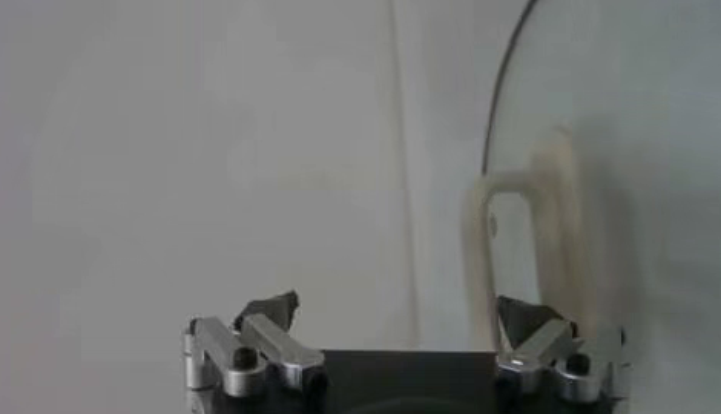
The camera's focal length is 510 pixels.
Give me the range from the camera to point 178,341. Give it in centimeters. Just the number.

53.3

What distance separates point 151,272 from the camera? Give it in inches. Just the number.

20.7

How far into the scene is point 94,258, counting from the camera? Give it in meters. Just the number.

0.517

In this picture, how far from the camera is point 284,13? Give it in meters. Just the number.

0.545

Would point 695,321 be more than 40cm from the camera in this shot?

Nope

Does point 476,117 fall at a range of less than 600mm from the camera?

Yep

